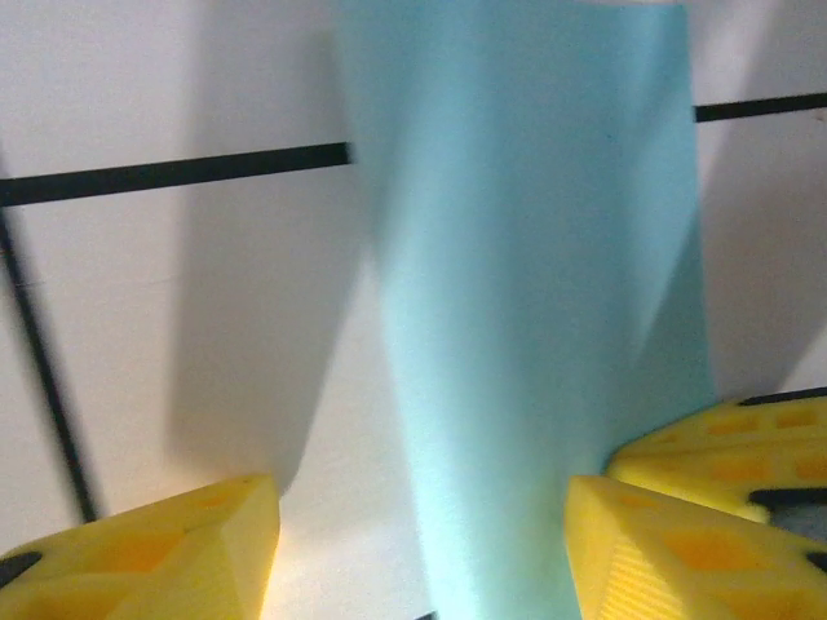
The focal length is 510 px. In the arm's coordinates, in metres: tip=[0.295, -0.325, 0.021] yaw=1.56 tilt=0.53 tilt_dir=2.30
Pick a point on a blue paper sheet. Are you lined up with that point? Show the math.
Blue paper sheet: at (523, 129)
Going straight down, the gripper lands at: (395, 473)
Error right in the picture ≈ 0.028 m
Error up in the picture ≈ 0.069 m
Picture right, in the arm's axes = (cos(yaw), sin(yaw)) = (cos(1.56), sin(1.56)) = (0.011, 1.000)
Picture up, in the arm's axes = (-sin(yaw), cos(yaw)) = (-1.000, 0.011)
Move = error right · picture right + error up · picture up = 0.028 · (0.011, 1.000) + 0.069 · (-1.000, 0.011) = (-0.069, 0.029) m
New position = tip + move = (0.295, -0.325) + (-0.069, 0.029) = (0.226, -0.296) m
Length of the move = √((-0.069)² + 0.029²) = 0.075 m
Lined up (within 0.02 m)? 0.075 ≥ 0.02, so no
